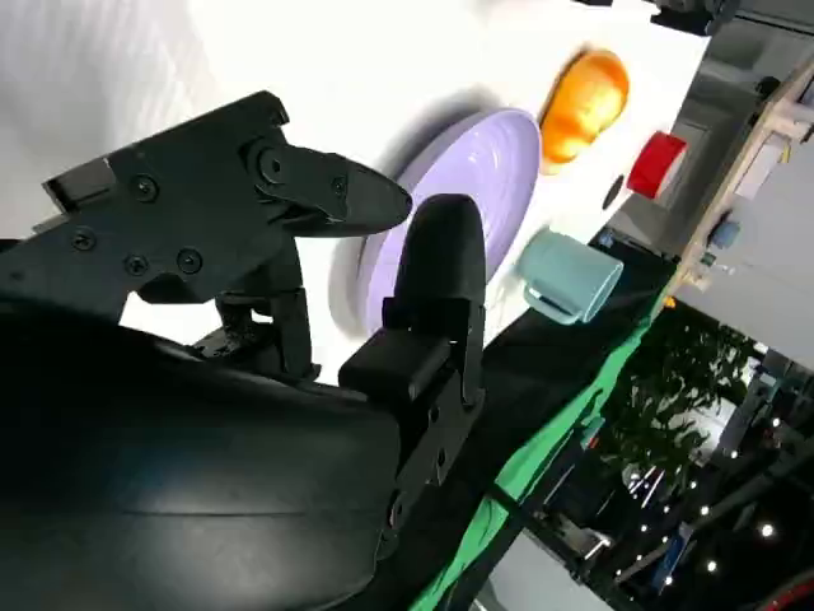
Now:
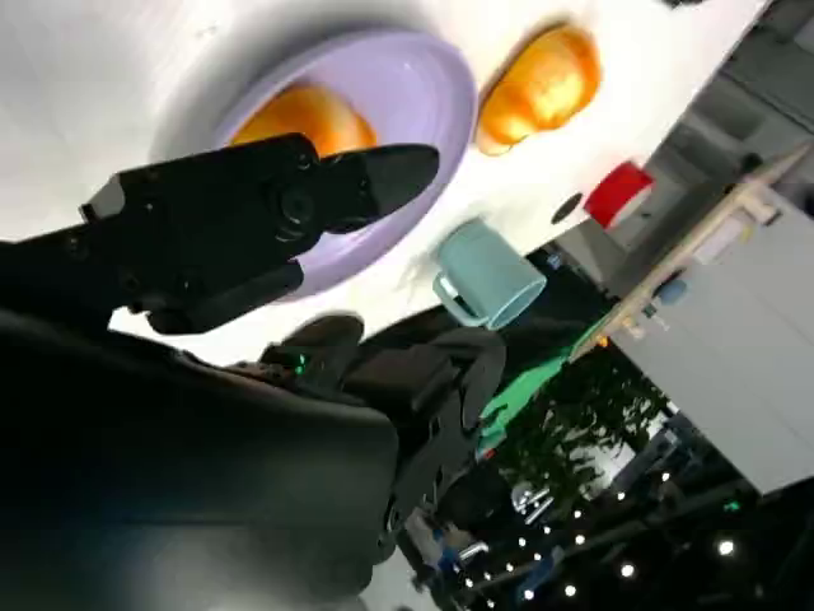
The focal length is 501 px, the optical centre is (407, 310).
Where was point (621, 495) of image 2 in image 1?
[734, 453]
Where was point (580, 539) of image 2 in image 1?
[705, 509]
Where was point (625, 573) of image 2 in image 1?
[765, 533]
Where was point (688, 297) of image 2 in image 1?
[742, 234]
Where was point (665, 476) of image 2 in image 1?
[776, 422]
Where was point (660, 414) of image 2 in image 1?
[750, 359]
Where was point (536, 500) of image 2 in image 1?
[645, 481]
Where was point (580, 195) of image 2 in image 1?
[622, 177]
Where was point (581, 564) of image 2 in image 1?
[715, 533]
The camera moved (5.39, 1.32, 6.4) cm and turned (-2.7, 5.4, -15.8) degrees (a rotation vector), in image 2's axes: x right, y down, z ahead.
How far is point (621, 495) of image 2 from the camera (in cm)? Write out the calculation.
Match in image 1: (734, 453)
Lens distortion: small
Corrected for the turn = (734, 453) rotated by (2.7, -5.4, 15.8) degrees = (623, 493)
Disparity in x = 623 - 621 = 2 px, too small to triangulate
Estimated depth ~ 426.3 cm
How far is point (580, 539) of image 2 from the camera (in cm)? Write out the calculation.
Match in image 1: (705, 509)
Lens distortion: small
Corrected for the turn = (705, 509) rotated by (2.7, -5.4, 15.8) degrees = (583, 537)
Disparity in x = 583 - 580 = 3 px, too small to triangulate
Estimated depth ~ 429.6 cm
